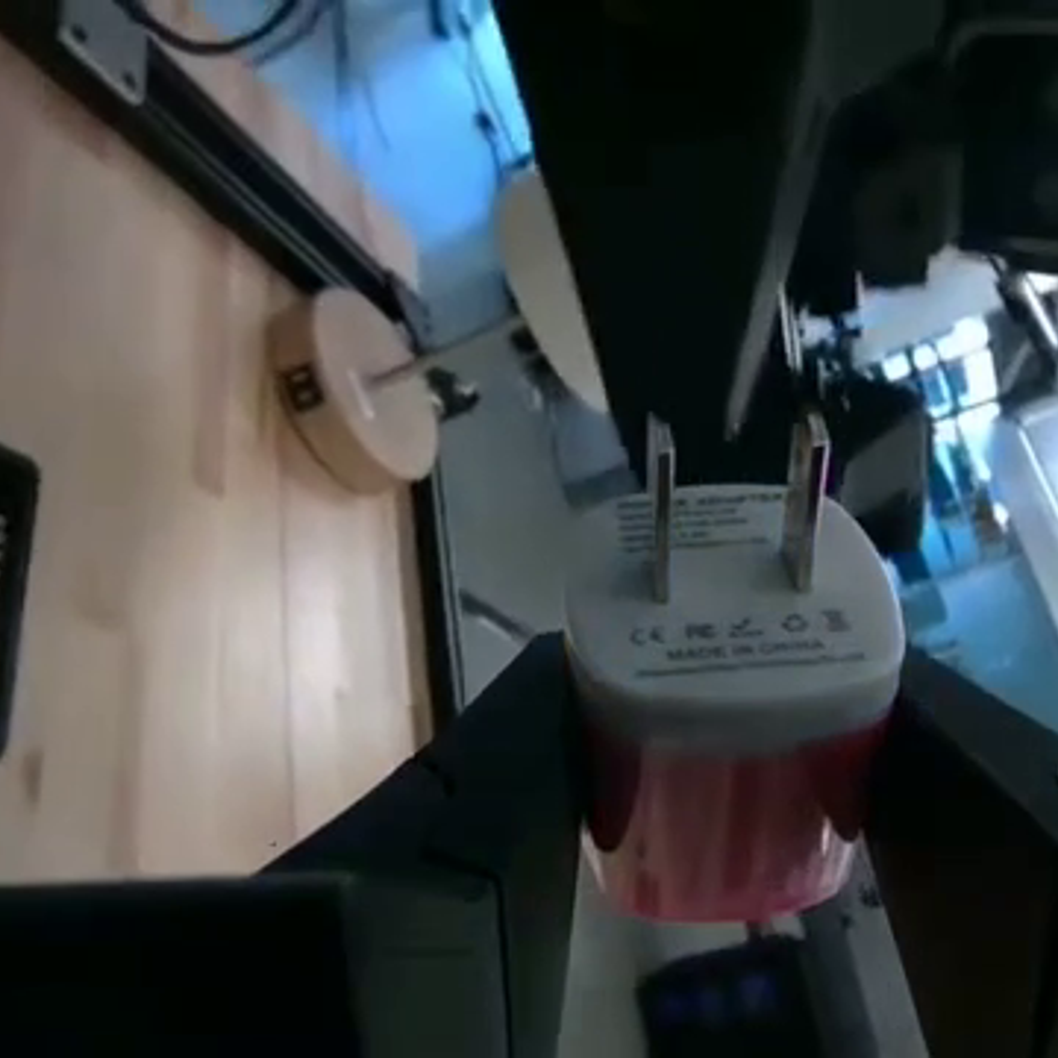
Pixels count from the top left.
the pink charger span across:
28 mm.
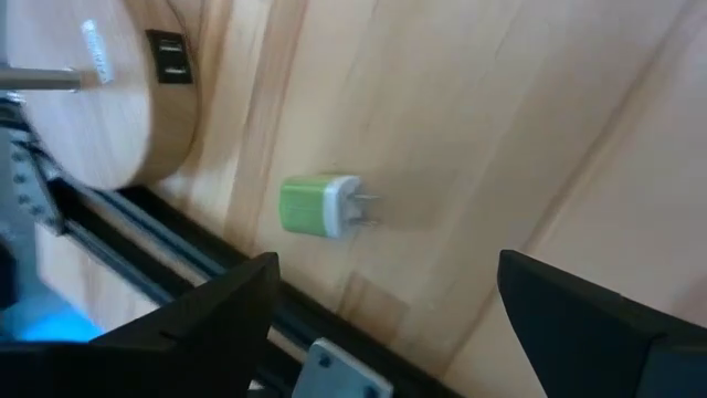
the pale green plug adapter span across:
30 mm.
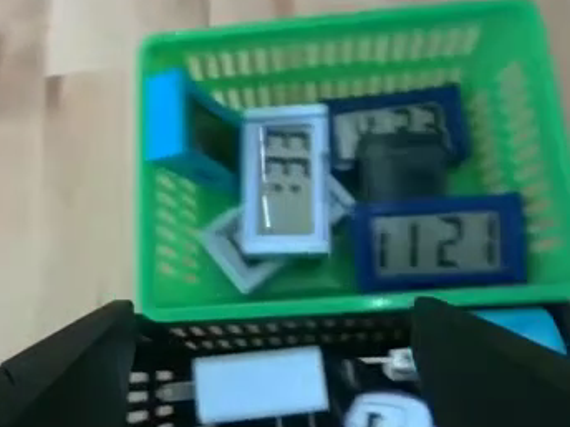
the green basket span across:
150 mm.
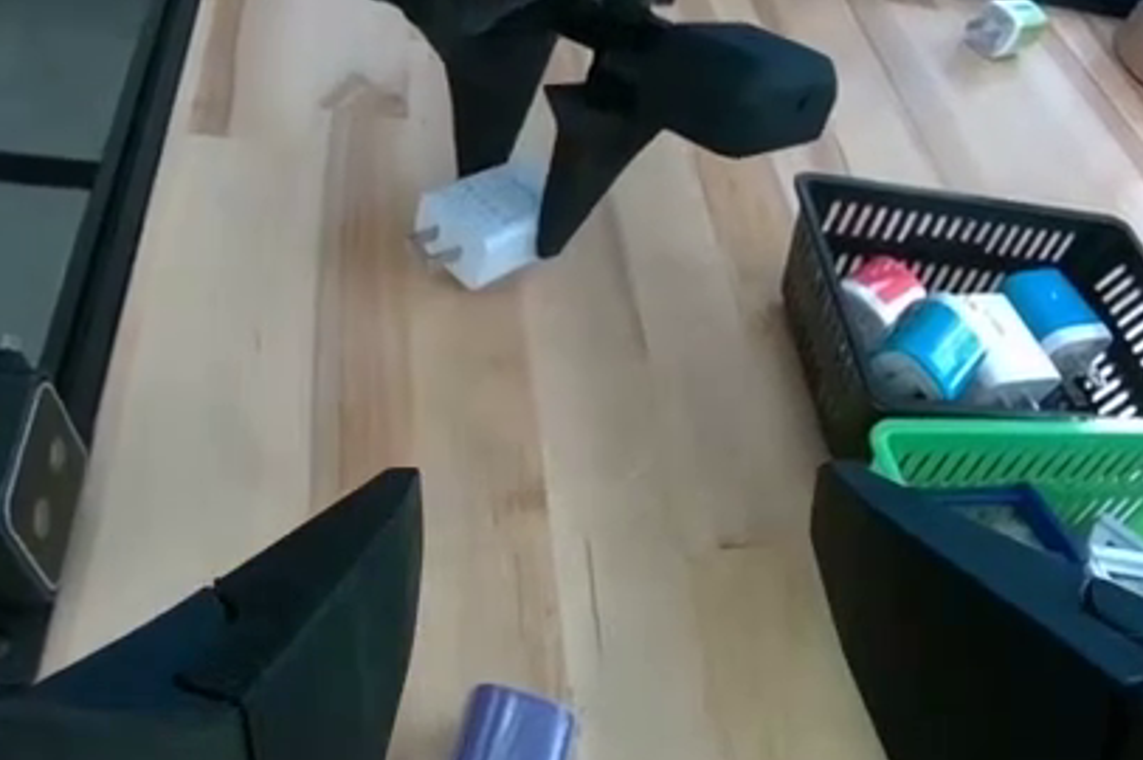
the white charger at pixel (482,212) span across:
49 mm.
